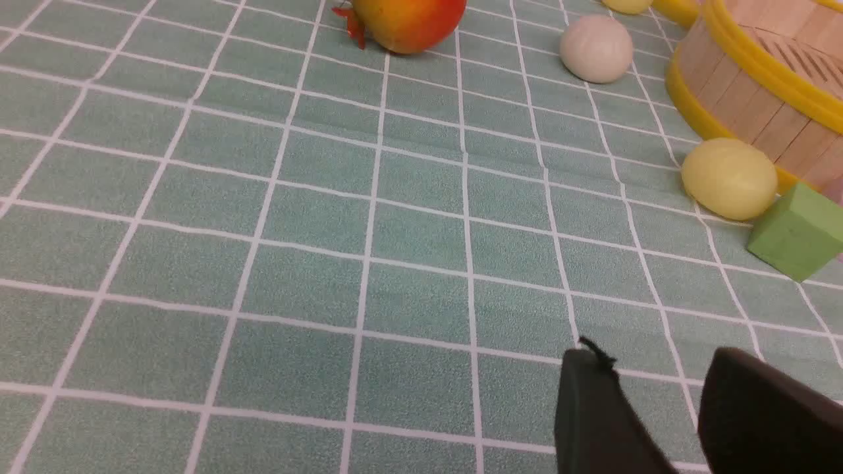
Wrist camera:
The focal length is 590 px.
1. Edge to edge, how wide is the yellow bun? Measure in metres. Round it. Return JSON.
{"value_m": 0.05}
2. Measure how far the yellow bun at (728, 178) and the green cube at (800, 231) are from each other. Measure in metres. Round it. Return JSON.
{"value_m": 0.05}
